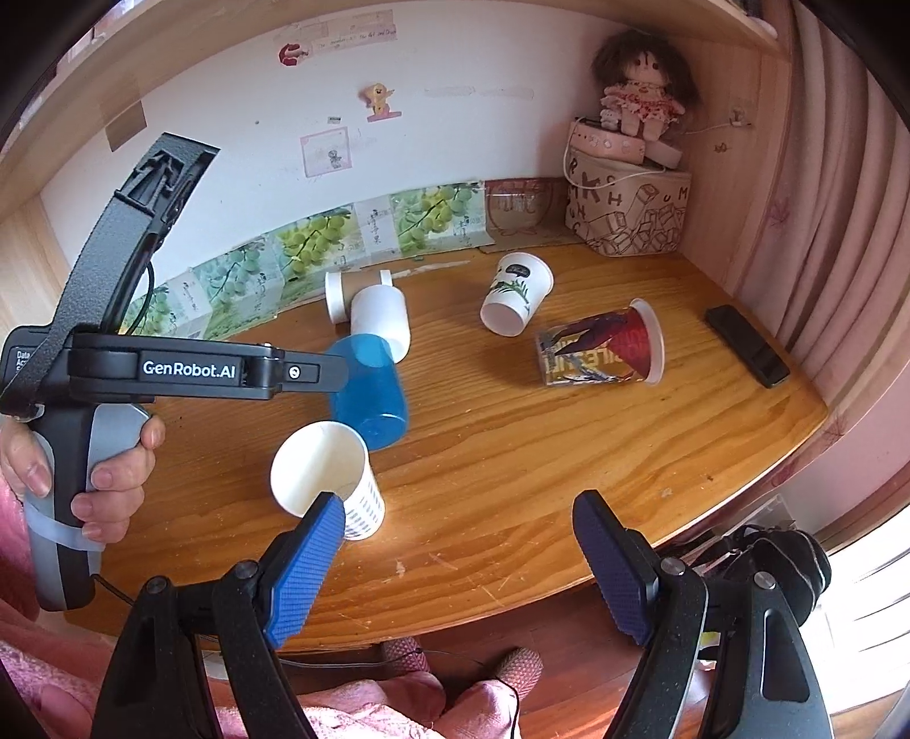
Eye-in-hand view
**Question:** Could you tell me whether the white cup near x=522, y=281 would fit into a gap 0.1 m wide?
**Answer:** yes

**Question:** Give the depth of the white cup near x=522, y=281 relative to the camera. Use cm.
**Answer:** The white cup near x=522, y=281 sits about 37.2 cm away.

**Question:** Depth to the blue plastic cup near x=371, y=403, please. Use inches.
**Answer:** It's about 11.4 in away.

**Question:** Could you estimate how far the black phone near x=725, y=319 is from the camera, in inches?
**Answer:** Looks like 15.5 in.

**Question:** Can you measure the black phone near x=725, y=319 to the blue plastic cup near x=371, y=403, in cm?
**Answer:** Roughly 48.7 cm in a straight line.

